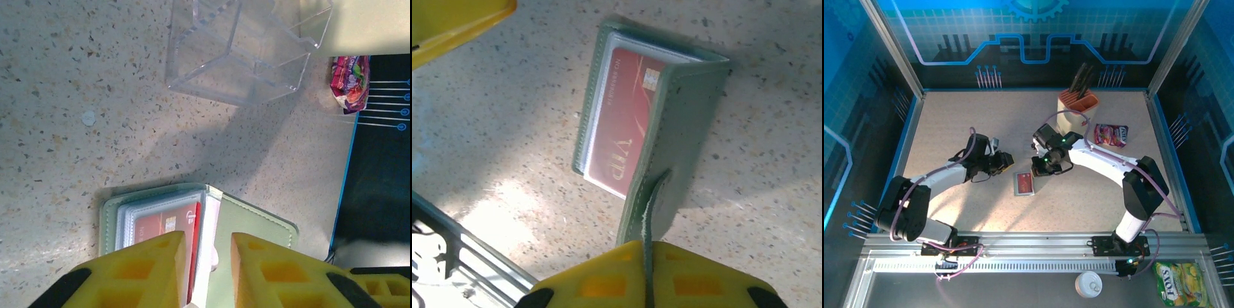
To bring the tool in line with the card holder at (693, 118), nudge it right.
For the jaws to point directly at the card holder at (693, 118), the camera frame direction is up.
Along the camera's viewing axis, the card holder at (693, 118) is 13.6cm out.
